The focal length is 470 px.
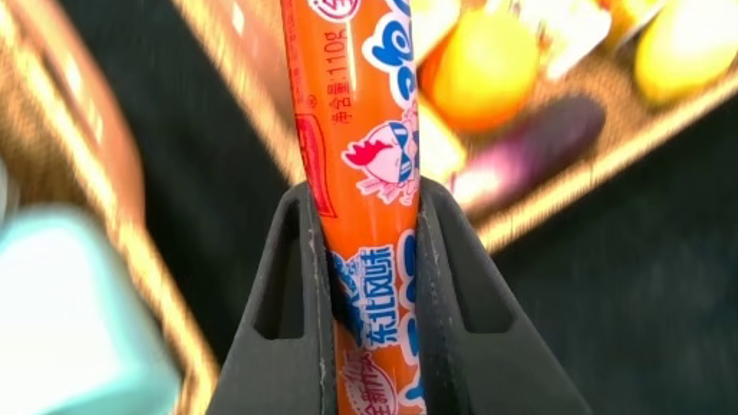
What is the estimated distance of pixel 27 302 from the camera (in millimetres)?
161

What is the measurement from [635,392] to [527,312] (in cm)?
8.0

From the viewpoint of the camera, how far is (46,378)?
14.8cm

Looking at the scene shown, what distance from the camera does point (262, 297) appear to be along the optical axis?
87 mm

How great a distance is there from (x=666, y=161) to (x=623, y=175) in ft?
0.15

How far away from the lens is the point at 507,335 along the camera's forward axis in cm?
7.9

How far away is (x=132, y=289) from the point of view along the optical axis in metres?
0.19

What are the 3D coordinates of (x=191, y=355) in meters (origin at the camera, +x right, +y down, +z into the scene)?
(-0.074, 0.062, 0.186)

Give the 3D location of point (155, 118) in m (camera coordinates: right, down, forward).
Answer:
(-0.140, -0.059, 0.293)

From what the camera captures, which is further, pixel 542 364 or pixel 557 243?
pixel 557 243

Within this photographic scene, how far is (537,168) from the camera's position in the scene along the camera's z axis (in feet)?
0.97

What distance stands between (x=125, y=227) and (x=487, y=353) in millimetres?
173

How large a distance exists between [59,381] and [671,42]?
16.45 inches

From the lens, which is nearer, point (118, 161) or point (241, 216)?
point (118, 161)

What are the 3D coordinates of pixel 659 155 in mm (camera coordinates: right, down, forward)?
(225, -40, 383)

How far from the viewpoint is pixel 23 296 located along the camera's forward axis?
0.533 feet

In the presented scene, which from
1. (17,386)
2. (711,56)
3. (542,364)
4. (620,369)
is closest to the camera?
(542,364)

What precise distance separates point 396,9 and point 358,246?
0.05m

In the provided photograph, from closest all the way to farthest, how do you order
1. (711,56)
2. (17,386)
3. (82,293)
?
(17,386) → (82,293) → (711,56)

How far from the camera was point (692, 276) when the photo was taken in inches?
13.62

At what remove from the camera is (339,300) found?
4.28 inches

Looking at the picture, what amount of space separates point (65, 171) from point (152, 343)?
0.14 m

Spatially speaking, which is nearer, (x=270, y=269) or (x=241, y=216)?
(x=270, y=269)
